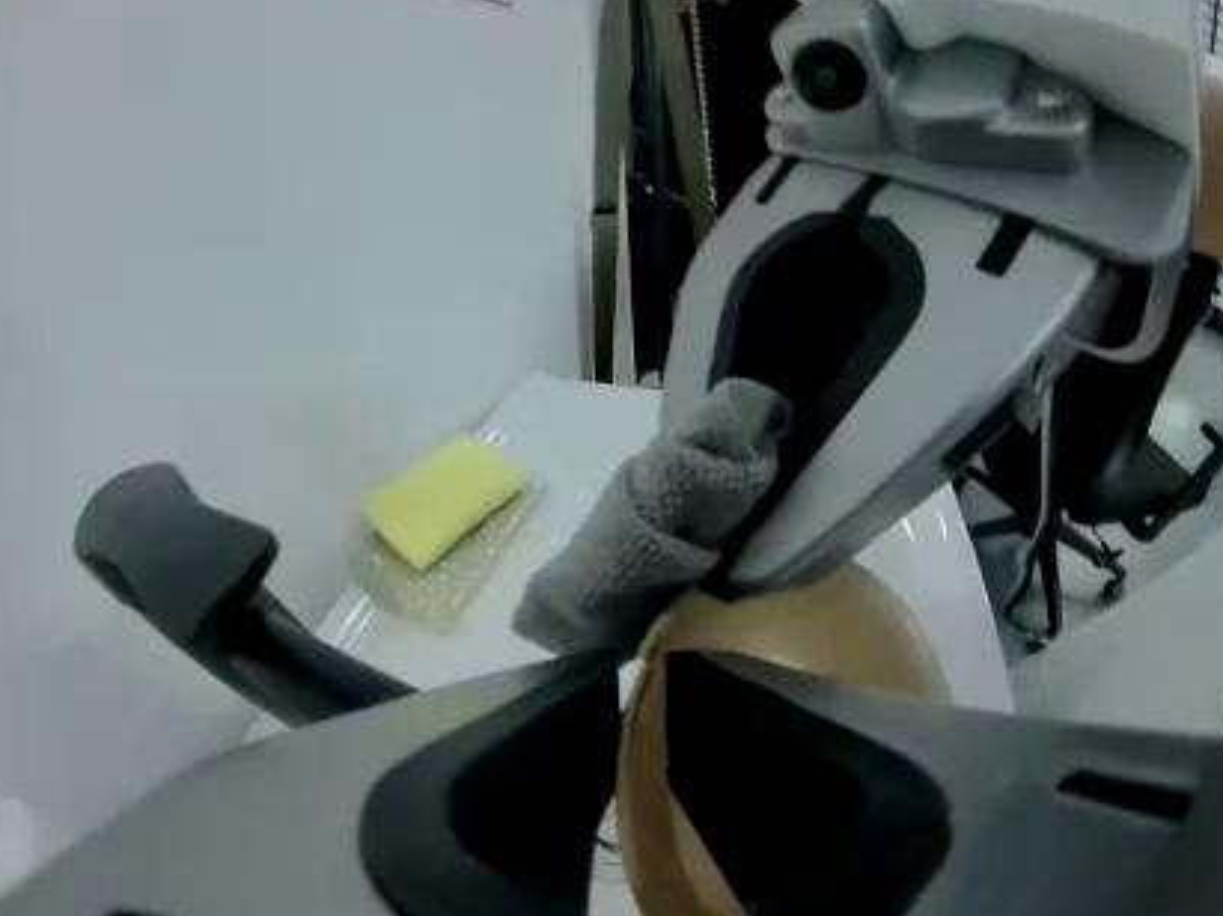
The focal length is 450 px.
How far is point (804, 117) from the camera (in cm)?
10.5
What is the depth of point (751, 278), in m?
0.12
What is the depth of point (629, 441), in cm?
39.4
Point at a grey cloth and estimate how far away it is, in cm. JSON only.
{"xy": [656, 533], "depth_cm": 9.9}
